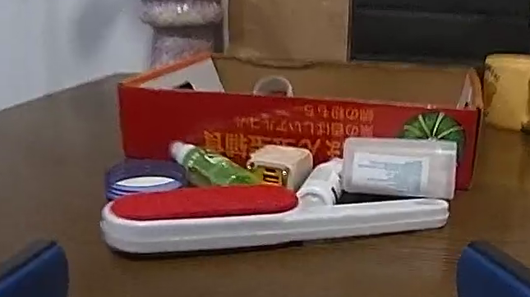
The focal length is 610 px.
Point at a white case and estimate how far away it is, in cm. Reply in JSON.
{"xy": [398, 166], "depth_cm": 43.6}
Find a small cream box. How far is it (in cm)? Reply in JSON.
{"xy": [283, 163], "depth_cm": 47.1}
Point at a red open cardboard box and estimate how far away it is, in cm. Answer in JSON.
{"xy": [306, 121], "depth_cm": 52.2}
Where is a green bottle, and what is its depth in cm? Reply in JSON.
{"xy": [214, 166], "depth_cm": 46.9}
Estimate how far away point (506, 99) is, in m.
0.692
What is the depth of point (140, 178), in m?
0.502
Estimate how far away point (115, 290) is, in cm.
33.8
